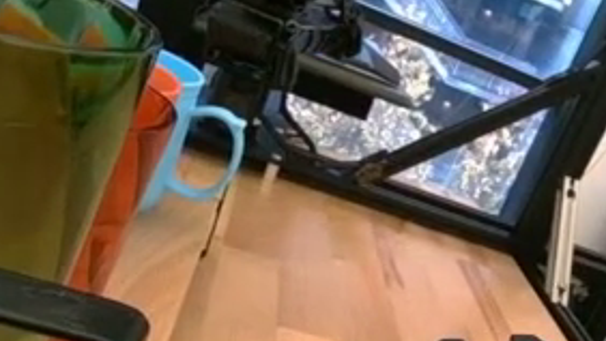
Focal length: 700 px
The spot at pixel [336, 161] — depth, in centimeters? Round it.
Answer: It's about 77 cm away.
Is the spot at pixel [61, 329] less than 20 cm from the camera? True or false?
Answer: True.
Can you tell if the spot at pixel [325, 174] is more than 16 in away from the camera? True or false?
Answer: True.
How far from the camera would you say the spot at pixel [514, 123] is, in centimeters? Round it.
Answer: I'd say 73 cm.
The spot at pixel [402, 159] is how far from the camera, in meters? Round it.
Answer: 0.77 m.
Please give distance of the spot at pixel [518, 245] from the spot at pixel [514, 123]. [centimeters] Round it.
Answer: Best guess: 14 cm.
